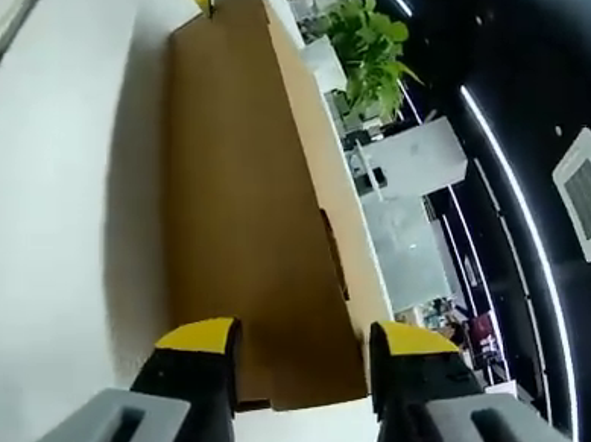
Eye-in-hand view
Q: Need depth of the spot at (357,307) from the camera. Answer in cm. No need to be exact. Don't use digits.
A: thirteen centimetres
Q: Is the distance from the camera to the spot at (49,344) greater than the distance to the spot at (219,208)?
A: no
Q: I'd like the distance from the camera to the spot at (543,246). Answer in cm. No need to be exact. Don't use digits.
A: three hundred three centimetres
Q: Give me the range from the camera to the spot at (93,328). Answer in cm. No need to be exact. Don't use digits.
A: eleven centimetres
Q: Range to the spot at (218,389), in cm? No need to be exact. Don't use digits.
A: seven centimetres
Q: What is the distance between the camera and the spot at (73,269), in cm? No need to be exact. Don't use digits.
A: eleven centimetres
